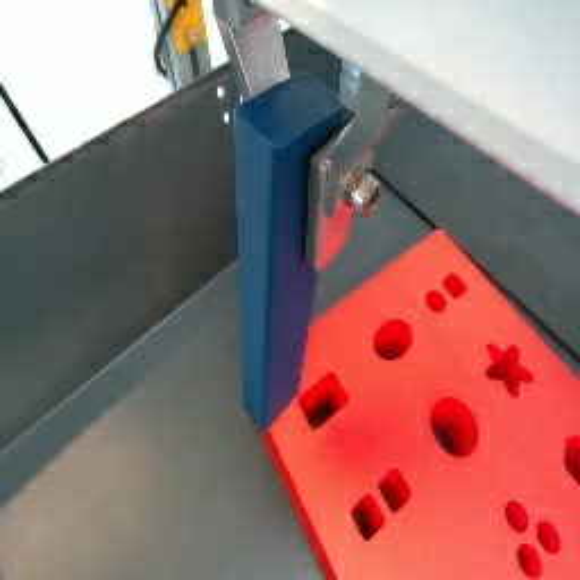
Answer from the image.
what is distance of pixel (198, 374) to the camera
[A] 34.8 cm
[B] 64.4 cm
A
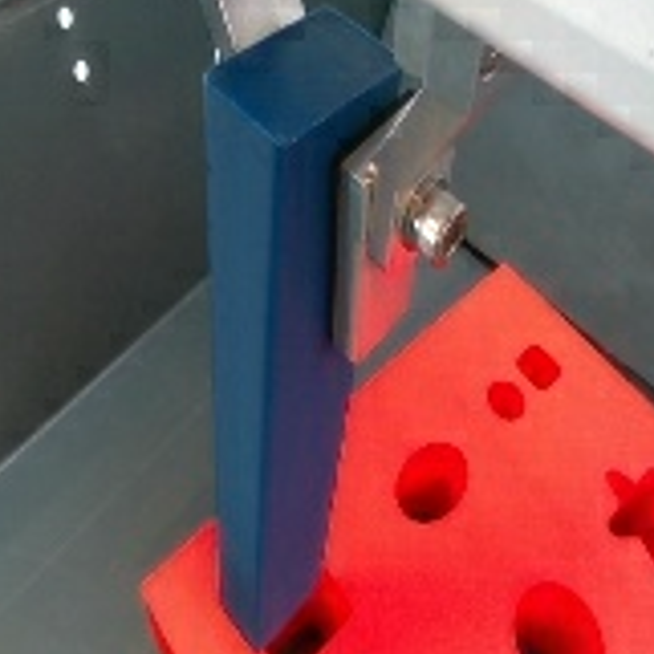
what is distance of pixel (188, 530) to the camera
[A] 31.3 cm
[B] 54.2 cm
A
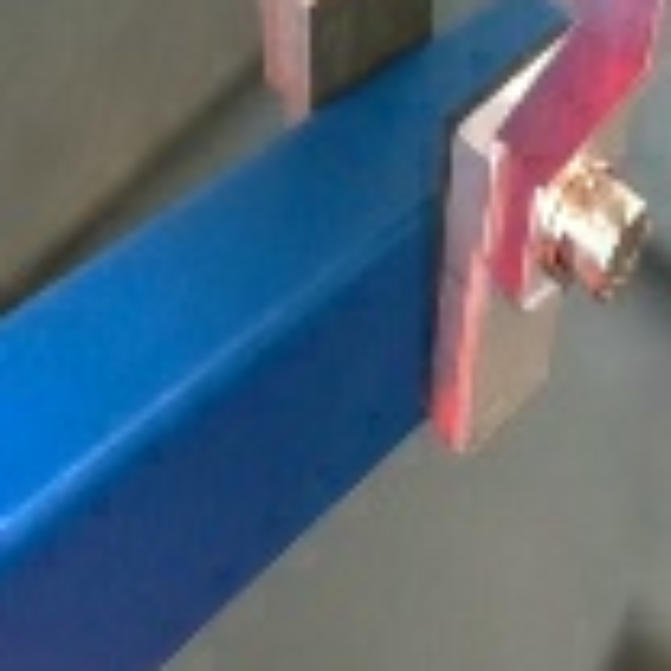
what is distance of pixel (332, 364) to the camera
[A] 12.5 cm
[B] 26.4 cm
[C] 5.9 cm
A
